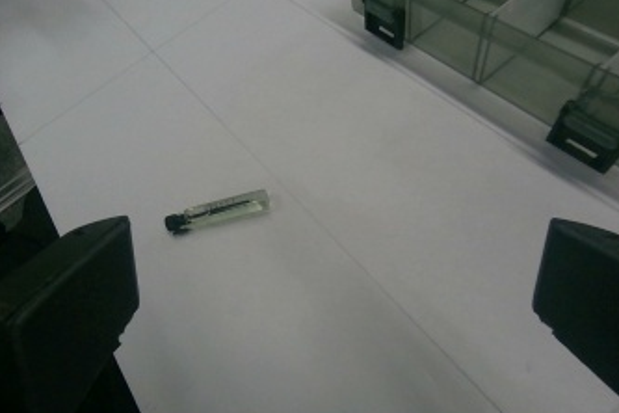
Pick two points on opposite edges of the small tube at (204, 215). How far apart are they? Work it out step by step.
True span ~ 5.2 cm
Opposite edges: (165, 225), (268, 199)
Span in the image = sqrt((268 - 165)**2 + (225 - 199)**2) = 106 px
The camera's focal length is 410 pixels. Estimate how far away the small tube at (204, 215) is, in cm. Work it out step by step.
Depth = focal length * true span / span in the image = 410 * 5.2 / 106 = 20.1 cm
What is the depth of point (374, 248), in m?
0.179
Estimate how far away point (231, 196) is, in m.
0.209
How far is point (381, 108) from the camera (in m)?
0.214
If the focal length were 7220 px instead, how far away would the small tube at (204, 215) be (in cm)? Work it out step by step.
Depth = focal length * true span / span in the image = 7220 * 5.2 / 106 = 354.2 cm
